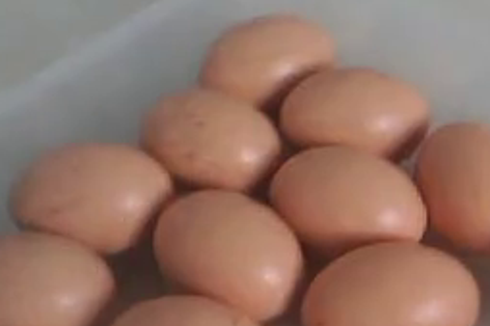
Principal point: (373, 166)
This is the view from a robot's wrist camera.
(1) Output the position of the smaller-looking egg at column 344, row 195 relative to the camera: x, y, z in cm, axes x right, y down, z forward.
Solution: (-1.0, 1.0, 33.0)
